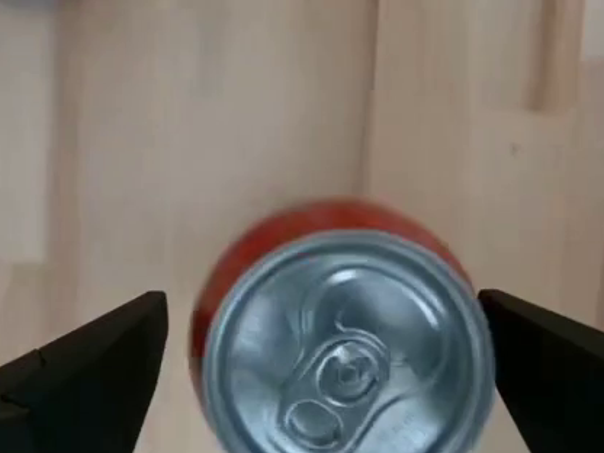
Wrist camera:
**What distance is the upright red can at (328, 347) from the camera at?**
Seen from the camera, the upright red can at (328, 347) lies at a depth of 8.7 cm.

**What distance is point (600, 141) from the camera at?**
Seen from the camera, point (600, 141) lies at a depth of 21.3 cm.

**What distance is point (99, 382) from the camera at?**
Seen from the camera, point (99, 382) lies at a depth of 7.4 cm.

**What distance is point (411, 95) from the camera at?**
Seen from the camera, point (411, 95) lies at a depth of 20.6 cm.

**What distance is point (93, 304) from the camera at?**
Seen from the camera, point (93, 304) lies at a depth of 20.1 cm.

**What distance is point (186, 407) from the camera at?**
Seen from the camera, point (186, 407) lies at a depth of 20.6 cm.

